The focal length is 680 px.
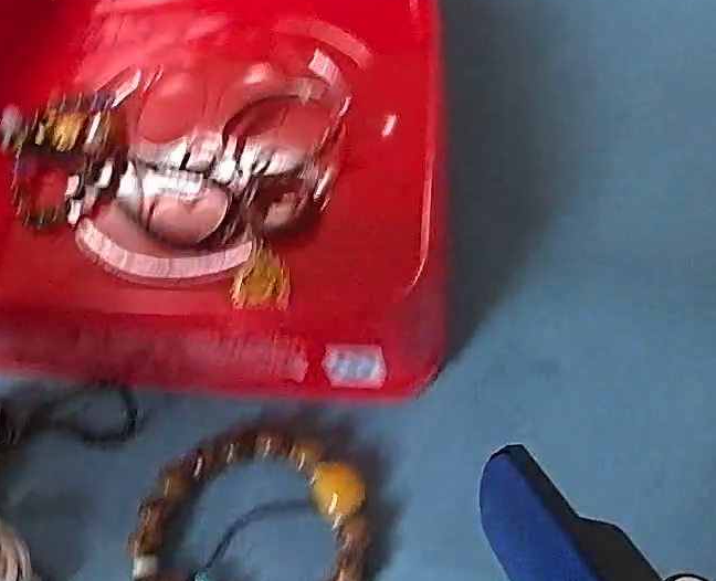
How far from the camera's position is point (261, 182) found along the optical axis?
255mm

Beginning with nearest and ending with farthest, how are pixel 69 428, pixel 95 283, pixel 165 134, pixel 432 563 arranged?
1. pixel 432 563
2. pixel 69 428
3. pixel 95 283
4. pixel 165 134

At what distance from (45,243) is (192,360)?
0.366 feet

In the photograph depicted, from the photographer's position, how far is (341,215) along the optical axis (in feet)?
0.817

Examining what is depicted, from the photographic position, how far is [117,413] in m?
0.224

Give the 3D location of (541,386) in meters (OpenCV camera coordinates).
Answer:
(0.059, 0.030, 0.209)

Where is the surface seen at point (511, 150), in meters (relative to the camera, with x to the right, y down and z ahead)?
(0.060, -0.052, 0.252)

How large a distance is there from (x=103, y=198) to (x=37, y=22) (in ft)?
0.503

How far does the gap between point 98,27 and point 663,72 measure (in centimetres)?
28.5

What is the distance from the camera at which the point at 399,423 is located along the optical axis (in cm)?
21.0

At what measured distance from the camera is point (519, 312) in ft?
0.728

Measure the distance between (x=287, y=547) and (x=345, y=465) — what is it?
0.101 ft

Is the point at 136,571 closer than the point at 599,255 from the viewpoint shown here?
Yes

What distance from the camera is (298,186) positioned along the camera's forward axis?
0.825 ft

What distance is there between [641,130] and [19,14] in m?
0.326

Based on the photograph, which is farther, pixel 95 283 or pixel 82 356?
pixel 95 283

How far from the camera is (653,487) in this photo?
7.43 inches

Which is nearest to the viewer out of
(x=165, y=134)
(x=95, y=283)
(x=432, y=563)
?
(x=432, y=563)

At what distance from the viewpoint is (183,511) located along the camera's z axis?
20.4 centimetres

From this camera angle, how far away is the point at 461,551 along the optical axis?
189 mm

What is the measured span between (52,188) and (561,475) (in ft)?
0.757

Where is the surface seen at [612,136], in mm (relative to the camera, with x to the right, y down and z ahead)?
(101, -57, 248)

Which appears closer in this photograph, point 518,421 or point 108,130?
point 518,421
